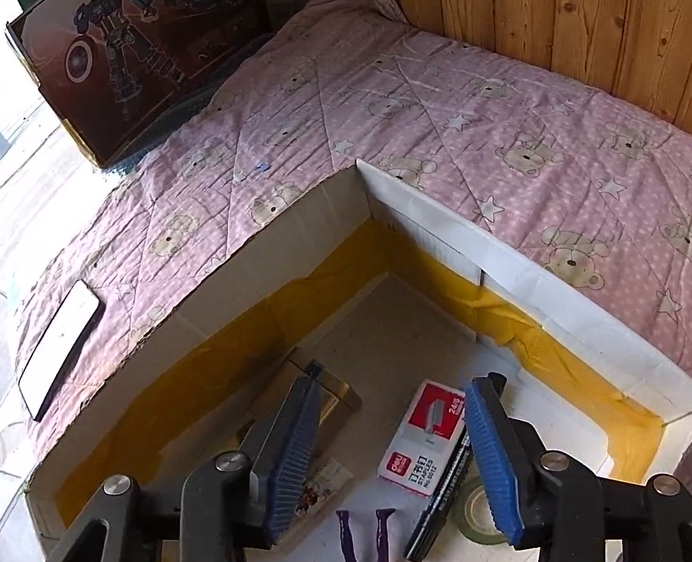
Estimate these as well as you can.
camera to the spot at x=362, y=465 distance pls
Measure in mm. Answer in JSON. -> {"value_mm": 239}
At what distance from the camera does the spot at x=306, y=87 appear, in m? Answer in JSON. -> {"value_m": 0.498}
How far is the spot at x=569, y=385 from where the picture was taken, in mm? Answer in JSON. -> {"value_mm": 191}
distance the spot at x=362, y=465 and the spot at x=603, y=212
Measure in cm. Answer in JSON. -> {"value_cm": 29.0}
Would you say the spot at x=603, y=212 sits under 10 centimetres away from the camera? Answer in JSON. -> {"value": false}
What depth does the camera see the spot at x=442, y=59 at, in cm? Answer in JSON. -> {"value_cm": 47.1}
